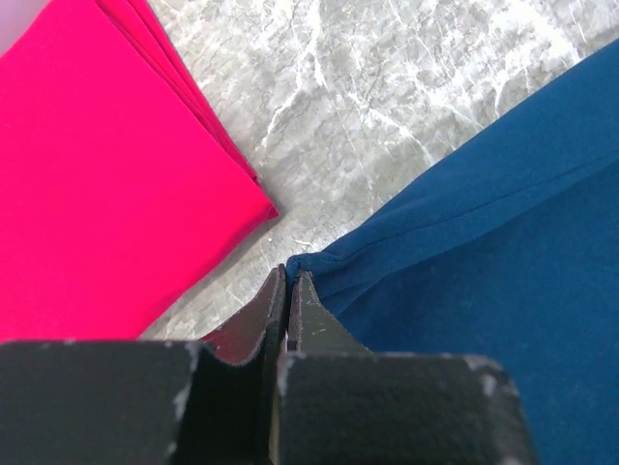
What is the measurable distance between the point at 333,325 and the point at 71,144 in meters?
0.25

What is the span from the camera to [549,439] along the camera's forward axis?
23.6cm

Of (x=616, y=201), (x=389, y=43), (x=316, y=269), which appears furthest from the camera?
(x=389, y=43)

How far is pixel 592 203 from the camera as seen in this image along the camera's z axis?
235 millimetres

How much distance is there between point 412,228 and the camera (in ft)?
0.56

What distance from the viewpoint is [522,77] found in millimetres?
268

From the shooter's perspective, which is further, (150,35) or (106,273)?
(150,35)

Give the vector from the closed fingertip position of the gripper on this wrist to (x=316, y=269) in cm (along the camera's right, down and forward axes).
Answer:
(1.0, -0.3, 1.1)

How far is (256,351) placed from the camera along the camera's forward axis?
7.3 centimetres

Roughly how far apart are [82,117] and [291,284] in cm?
22.0

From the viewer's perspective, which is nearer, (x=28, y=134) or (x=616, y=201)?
(x=616, y=201)

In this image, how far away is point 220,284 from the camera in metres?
0.28

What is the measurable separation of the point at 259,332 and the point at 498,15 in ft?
0.99

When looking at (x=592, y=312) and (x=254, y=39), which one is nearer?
(x=592, y=312)

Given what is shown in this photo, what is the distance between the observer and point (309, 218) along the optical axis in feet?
0.92

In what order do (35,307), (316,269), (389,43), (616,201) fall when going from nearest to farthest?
(316,269) → (616,201) → (35,307) → (389,43)

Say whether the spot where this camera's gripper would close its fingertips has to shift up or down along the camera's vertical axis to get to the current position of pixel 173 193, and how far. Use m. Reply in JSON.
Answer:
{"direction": "up", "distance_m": 0.045}

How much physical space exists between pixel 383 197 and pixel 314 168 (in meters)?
0.06

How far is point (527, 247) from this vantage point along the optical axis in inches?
9.37

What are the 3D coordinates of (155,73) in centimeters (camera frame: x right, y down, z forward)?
(-10.4, -11.0, 25.5)

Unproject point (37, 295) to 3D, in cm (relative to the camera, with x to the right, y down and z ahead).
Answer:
(-18.5, 4.2, 25.6)

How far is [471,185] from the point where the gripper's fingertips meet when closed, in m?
0.09

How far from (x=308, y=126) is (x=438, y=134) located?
0.10 meters

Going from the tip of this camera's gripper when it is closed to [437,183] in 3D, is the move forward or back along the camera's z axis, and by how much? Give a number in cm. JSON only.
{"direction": "forward", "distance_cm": 2.6}

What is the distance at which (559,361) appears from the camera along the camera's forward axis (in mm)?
238

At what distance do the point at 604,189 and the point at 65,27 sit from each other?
375 millimetres

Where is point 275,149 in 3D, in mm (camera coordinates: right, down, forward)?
(-25, -64, 287)
